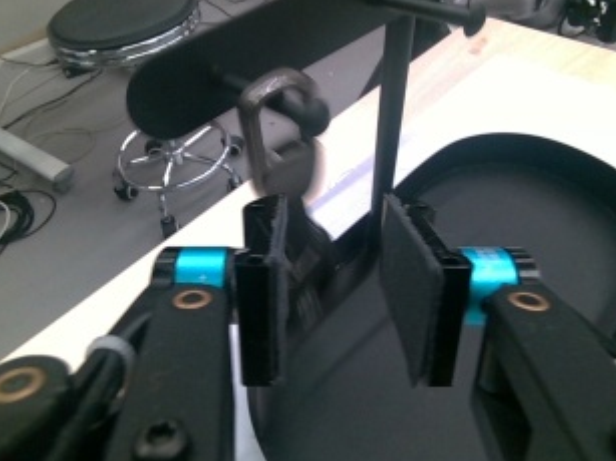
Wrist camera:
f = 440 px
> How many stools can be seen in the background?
One stool
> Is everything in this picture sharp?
No, the image is somewhat soft and grainy, and the metal piece hanging from the peg looks blurred.
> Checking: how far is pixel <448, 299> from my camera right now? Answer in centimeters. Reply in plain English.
The picture puts pixel <448, 299> at a depth of 8.1 cm.
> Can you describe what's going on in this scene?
A black gripper with bright blue bands on its fingers is positioned over a light wooden table, in front of a dark stand with a metal object hanging from a peg. The stand rises from a black tray-like base with a raised rim. Behind the table, a round stool on wheels and some loose cables are on a grey floor.
